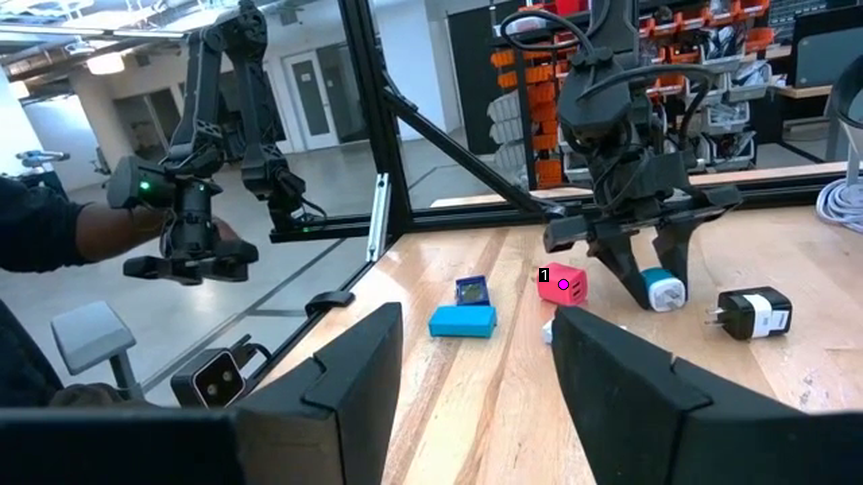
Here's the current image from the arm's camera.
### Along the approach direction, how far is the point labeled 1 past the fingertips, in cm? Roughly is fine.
approx. 29 cm

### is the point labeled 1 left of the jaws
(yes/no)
no

